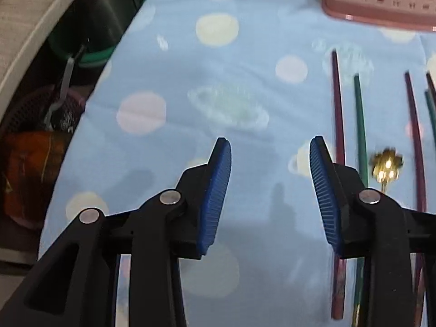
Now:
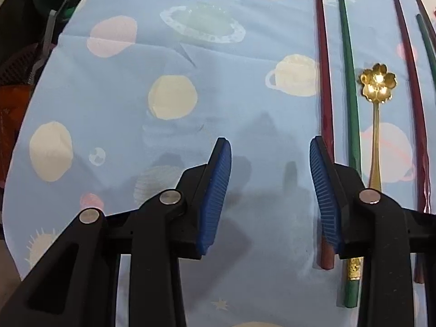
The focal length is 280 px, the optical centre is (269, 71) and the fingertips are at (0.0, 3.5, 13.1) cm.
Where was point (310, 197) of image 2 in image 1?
[323, 259]
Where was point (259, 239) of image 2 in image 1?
[280, 297]
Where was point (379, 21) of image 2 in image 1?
[391, 101]
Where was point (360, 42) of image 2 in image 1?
[373, 124]
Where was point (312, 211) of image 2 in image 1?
[326, 274]
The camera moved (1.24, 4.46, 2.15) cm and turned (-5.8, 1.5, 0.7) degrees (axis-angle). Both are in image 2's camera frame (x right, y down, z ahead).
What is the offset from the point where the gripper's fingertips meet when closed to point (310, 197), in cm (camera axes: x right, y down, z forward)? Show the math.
Same point in image 1: (323, 259)
Lens distortion: too large to triangulate
Estimated depth ~ 15.4 cm
Right of the camera ~ 2.4 cm
Down from the camera ~ 7.5 cm
Offset = (right, down, depth) - fingertips = (2.4, 7.5, 15.4) - (0.0, 3.5, 13.1) = (2.4, 4.0, 2.3) cm
Is that point where the fingertips would close? no
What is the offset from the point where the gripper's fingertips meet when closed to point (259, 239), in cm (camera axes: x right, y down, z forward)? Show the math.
Same point in image 1: (280, 297)
Lens distortion: too large to triangulate
Estimated depth ~ 14.0 cm
Right of the camera ~ -0.6 cm
Down from the camera ~ 9.7 cm
Offset = (right, down, depth) - fingertips = (-0.6, 9.7, 14.0) - (0.0, 3.5, 13.1) = (-0.6, 6.2, 0.9) cm
Is that point where the fingertips would close? no
